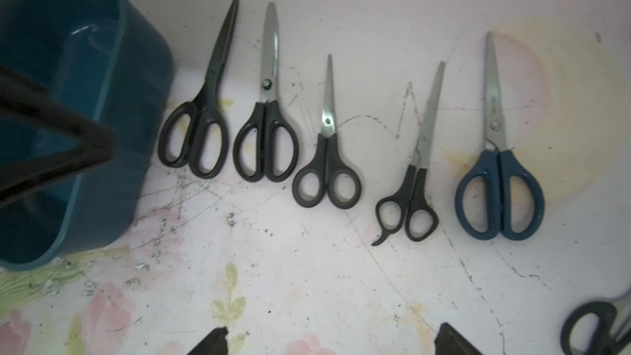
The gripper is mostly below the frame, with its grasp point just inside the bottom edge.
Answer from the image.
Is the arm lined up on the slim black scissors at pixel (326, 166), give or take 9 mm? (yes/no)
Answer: no
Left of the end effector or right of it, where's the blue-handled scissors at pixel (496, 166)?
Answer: right
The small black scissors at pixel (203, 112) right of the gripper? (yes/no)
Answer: no
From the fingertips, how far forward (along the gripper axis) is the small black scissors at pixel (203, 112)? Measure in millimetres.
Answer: 189 mm
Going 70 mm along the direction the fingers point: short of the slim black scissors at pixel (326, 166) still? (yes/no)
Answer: yes
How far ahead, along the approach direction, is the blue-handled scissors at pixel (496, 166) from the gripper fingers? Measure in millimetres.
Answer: 128 mm
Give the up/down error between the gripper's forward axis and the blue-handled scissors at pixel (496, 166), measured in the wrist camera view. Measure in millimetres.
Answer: up 28 mm
